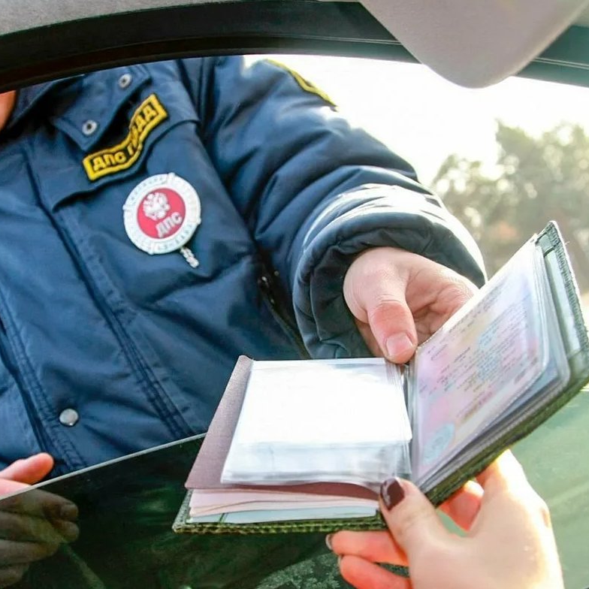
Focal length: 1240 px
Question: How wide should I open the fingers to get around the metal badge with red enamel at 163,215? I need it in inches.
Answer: 2.8 in

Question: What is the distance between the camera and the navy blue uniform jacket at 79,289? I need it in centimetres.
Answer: 110.4 cm

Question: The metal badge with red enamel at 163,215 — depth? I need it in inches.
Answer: 43.5 in

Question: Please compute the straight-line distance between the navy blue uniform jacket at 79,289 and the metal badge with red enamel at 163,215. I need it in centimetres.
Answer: 9.9 cm

